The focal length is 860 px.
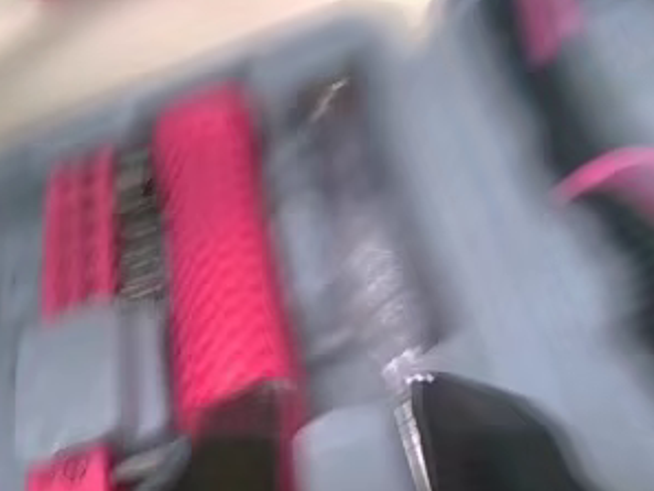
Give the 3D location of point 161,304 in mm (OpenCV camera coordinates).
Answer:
(-32, 11, 163)

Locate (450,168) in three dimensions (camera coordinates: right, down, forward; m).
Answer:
(0.021, -0.013, 0.155)

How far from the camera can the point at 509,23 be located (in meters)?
0.173

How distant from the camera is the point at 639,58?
174 millimetres

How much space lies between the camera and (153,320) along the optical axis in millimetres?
160

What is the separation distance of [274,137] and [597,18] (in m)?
0.070

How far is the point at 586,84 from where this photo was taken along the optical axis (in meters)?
0.163

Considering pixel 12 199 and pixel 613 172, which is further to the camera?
pixel 12 199

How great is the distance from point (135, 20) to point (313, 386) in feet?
0.550

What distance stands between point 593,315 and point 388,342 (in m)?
0.032

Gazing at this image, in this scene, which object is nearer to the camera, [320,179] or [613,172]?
[613,172]

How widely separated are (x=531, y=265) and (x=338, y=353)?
0.035m

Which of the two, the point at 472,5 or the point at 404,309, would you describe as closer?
the point at 404,309

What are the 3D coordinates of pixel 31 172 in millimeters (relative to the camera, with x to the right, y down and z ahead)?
(-68, -17, 195)

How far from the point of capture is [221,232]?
0.166 meters

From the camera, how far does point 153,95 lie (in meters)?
0.193

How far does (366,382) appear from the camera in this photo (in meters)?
0.140

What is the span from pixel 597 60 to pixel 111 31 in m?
0.157

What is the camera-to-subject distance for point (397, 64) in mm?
175

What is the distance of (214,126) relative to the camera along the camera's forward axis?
7.20 inches
